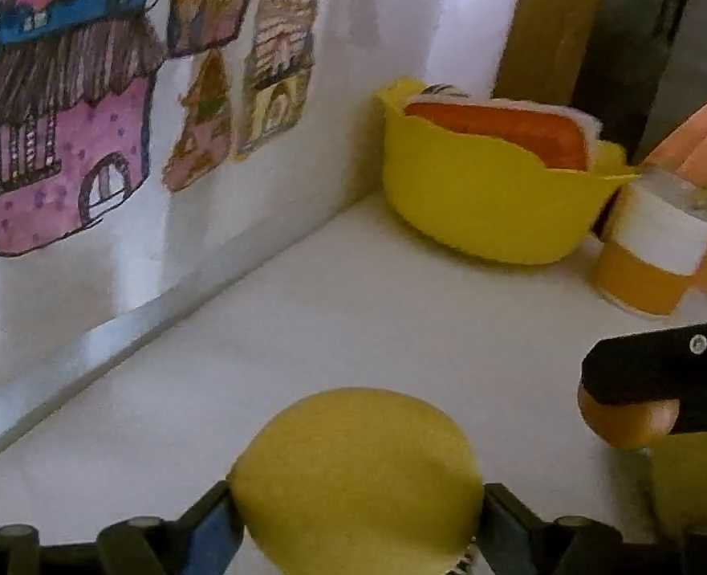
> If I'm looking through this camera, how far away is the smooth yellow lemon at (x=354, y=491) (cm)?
The distance from the camera to the smooth yellow lemon at (x=354, y=491) is 12.1 centimetres.
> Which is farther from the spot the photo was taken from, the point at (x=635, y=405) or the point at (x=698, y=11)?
For the point at (x=635, y=405) versus the point at (x=698, y=11), the deeper object is the point at (x=698, y=11).
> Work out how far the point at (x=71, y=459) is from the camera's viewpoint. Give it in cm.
The estimated depth of the point at (x=71, y=459) from the camera is 20.1 centimetres.
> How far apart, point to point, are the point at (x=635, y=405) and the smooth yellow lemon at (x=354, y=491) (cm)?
The direct distance between the point at (x=635, y=405) and the smooth yellow lemon at (x=354, y=491) works out to 8.6 centimetres.
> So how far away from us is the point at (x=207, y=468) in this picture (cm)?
In camera coordinates, the point at (x=207, y=468) has a depth of 21.8 centimetres.
